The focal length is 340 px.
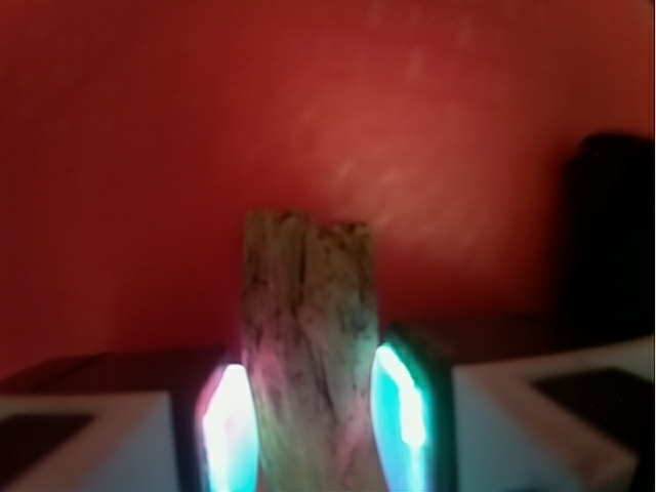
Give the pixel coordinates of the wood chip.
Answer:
[309,298]

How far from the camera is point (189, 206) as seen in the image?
0.08 m

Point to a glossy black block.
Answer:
[610, 236]

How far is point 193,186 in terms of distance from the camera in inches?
3.03
